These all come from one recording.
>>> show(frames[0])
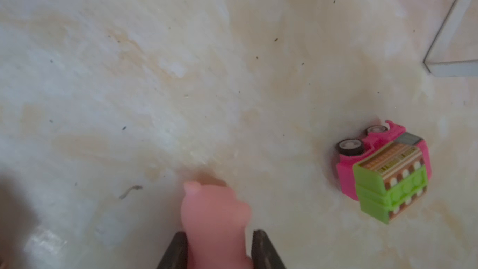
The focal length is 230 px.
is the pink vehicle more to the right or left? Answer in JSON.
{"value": "right"}
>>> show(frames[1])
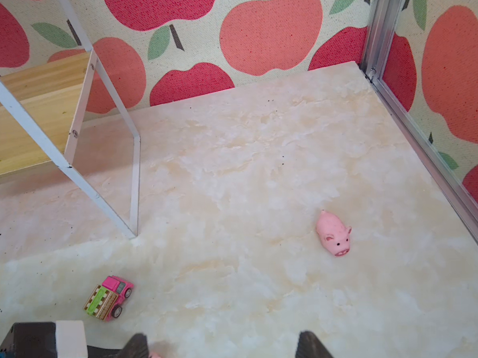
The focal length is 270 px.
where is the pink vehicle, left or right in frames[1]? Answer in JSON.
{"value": "left"}
